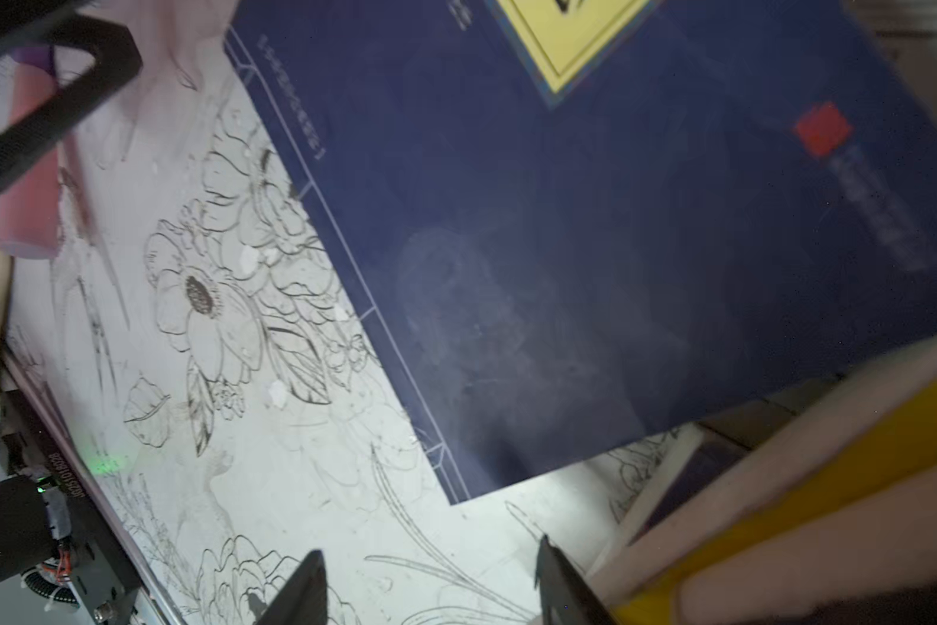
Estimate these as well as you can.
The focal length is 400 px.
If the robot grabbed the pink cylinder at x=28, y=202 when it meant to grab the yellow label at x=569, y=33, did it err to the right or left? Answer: Left
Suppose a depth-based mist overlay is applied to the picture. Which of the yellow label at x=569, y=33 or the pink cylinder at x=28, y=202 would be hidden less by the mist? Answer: The yellow label
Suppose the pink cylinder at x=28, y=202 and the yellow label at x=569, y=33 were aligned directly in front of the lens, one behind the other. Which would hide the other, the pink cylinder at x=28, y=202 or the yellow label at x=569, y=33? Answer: The yellow label
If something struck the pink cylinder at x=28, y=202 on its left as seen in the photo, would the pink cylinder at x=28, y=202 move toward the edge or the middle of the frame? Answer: The middle
